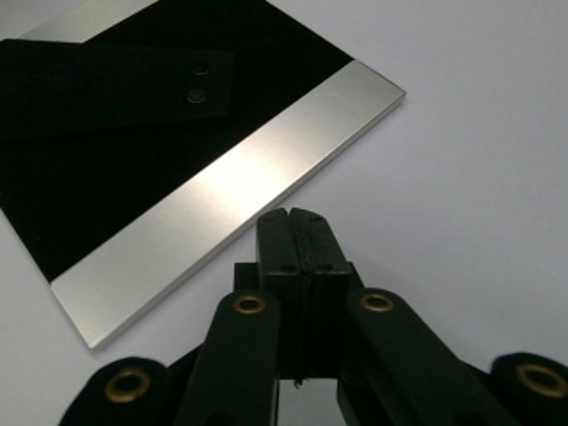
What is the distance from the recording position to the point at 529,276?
14.1 centimetres

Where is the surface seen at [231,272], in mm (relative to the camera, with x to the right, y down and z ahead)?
(-19, 22, 139)

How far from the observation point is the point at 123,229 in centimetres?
14.3

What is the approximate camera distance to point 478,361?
0.127m

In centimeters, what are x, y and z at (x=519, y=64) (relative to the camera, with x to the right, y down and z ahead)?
(10.9, -6.9, 18.8)

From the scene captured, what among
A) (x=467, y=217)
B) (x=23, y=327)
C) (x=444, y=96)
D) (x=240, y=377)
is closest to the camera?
(x=240, y=377)

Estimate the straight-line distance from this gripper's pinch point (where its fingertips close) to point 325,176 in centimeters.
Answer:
5.2

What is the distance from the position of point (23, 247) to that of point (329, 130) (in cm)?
13.1

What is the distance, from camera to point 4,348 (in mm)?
124

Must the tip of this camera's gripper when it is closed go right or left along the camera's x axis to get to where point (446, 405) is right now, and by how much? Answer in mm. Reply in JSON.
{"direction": "right", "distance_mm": 19}

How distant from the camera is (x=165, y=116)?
0.541ft

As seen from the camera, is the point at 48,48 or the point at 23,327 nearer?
the point at 23,327

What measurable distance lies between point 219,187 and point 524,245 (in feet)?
0.377

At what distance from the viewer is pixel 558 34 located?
19.7 centimetres

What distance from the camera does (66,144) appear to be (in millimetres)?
159

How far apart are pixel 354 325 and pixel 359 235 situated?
0.082 meters

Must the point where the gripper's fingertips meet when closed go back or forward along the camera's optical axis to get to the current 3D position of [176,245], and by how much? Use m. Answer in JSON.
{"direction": "forward", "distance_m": 0.028}

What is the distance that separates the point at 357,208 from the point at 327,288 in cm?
8.0

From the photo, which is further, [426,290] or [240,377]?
[426,290]

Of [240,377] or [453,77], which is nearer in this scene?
[240,377]

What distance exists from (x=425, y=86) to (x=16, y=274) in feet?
0.616

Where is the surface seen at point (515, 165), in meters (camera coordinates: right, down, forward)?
(0.093, -0.019, 0.161)

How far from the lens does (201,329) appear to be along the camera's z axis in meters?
0.130

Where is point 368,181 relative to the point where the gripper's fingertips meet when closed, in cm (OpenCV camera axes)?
(3.3, -1.9, 4.4)

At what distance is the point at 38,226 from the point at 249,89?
0.347 feet

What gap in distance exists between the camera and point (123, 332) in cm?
12.8

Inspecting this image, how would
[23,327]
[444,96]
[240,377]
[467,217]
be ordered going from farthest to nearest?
[444,96] > [467,217] > [23,327] > [240,377]
